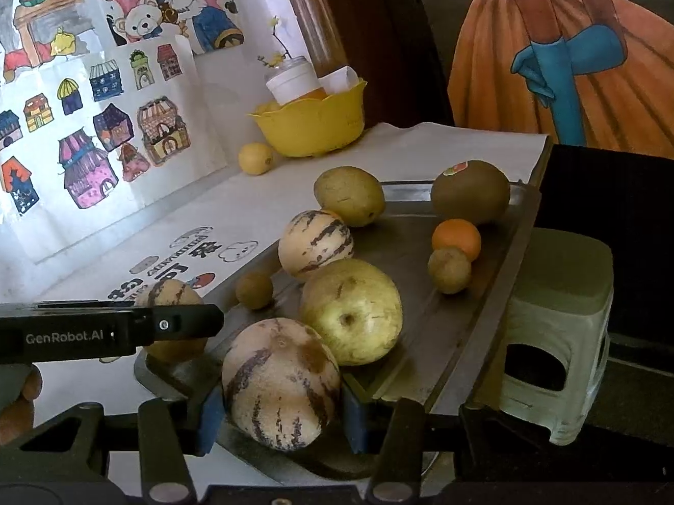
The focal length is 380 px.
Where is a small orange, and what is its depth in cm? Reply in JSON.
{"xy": [457, 233], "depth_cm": 22.9}
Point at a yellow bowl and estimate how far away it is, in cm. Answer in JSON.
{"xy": [309, 127], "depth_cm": 54.5}
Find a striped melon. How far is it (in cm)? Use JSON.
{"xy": [278, 375], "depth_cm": 11.8}
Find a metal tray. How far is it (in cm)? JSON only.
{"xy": [437, 359], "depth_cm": 18.3}
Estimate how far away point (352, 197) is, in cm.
31.5
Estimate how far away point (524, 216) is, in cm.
23.7
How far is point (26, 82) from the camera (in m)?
0.373
